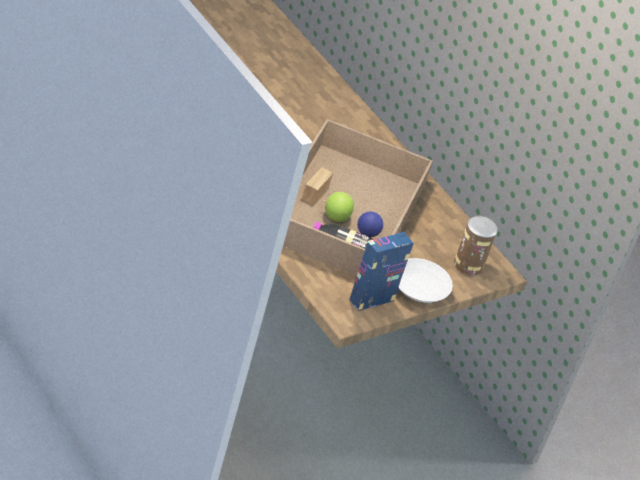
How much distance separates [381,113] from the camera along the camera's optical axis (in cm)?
478.1

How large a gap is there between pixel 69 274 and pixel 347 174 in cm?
67.2

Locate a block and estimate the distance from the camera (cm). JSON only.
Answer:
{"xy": [317, 186], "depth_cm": 397.1}

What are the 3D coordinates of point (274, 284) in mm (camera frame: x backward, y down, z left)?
(-4875, 120, 123)

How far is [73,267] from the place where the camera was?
13.440 feet

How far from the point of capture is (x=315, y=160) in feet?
13.507

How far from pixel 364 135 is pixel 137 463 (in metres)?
0.898

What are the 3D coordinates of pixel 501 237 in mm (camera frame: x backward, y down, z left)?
(-4476, -6, -449)

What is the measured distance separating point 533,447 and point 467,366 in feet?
0.958

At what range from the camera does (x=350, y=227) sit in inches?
156.24

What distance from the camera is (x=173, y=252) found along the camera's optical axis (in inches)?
144.81

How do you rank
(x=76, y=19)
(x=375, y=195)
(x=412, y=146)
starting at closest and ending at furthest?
(x=76, y=19) < (x=375, y=195) < (x=412, y=146)

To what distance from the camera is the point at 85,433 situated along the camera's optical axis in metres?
4.251

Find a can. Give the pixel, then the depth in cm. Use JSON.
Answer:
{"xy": [475, 245], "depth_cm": 388.0}

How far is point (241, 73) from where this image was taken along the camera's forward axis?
10.827 ft

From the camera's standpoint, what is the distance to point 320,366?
4681 mm

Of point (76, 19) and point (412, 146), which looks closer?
point (76, 19)

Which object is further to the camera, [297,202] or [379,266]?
[297,202]

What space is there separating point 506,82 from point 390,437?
3.082 feet
